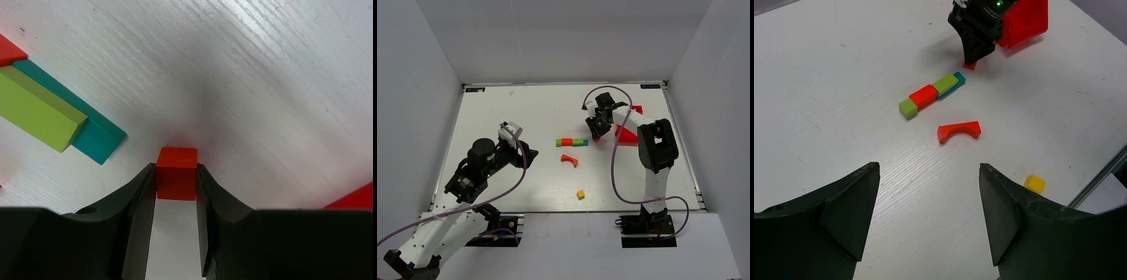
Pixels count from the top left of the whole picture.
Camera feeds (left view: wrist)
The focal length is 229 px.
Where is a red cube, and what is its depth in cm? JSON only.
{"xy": [177, 173], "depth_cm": 13.6}
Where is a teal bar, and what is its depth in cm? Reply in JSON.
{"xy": [87, 131], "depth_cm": 14.4}
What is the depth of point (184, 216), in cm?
18.7
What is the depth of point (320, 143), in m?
0.150
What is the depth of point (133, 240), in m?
0.080
